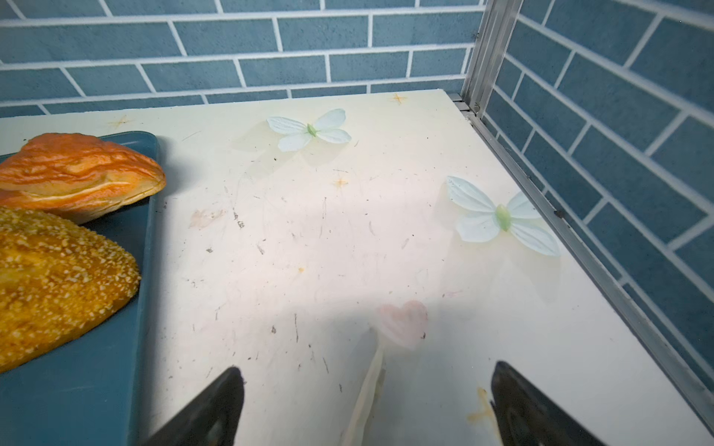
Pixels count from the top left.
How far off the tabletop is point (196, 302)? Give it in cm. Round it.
Its height is 0 cm.

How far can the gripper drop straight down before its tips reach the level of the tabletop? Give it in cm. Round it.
The drop is 7 cm.

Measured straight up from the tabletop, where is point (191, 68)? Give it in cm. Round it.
It's 4 cm up.

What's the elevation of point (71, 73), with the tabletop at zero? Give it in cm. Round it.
Its height is 4 cm.

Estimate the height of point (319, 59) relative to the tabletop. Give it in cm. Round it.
It's 4 cm up.

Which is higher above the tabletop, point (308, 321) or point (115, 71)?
It's point (115, 71).

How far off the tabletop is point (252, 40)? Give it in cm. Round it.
It's 6 cm up.

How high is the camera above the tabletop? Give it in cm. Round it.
It's 17 cm up.

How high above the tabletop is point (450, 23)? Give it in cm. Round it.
Its height is 7 cm.

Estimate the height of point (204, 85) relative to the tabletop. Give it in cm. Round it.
Its height is 2 cm.

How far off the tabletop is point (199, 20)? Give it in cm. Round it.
Its height is 8 cm.

